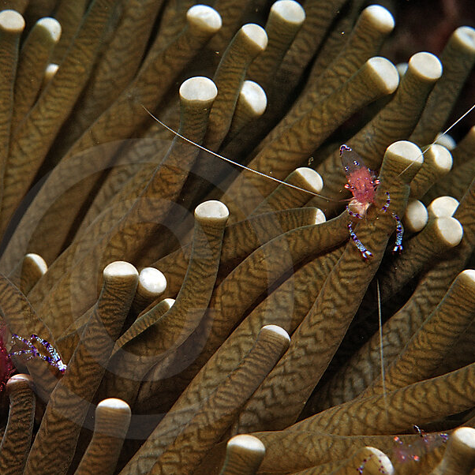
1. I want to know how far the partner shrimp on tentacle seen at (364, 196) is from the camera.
It's roughly 14.4 centimeters from the lens.
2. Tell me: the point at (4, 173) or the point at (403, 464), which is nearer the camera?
The point at (403, 464), by the look of it.
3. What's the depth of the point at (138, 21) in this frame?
Estimated at 18.0 centimeters.
